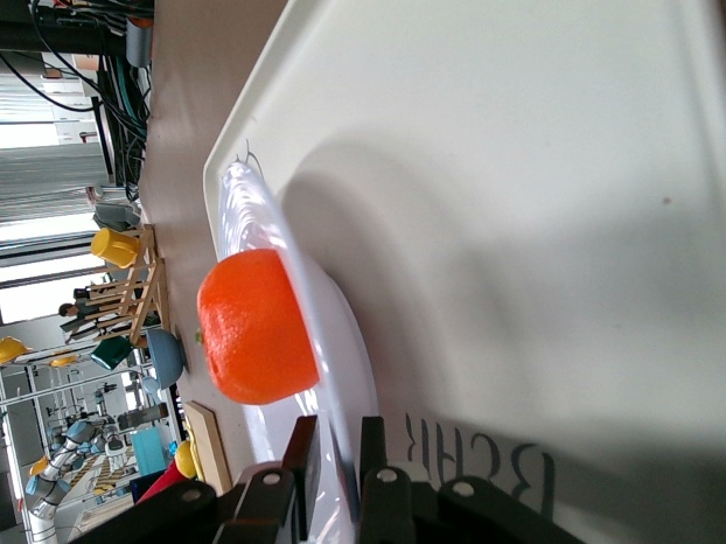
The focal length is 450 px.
(1) Looking at this photo, what's the depth of the point at x=537, y=105, in mm? Format: JSON
Solution: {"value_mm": 109}
(2) Q: distance between the point at x=537, y=105 and the point at x=609, y=148, in mm? Format: JSON
Solution: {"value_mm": 22}
(3) Say the depth of the point at x=609, y=148. Use mm. Format: JSON
Solution: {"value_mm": 96}
(4) Estimate how far from the lens the point at x=686, y=363 is. Use mm. Format: JSON
Solution: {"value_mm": 90}
(5) If I'm looking through this camera, how far away is the point at x=110, y=67, in mm? Format: JSON
Solution: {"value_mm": 773}
(6) distance camera the point at x=405, y=27
Use mm. Format: JSON
Solution: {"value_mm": 147}
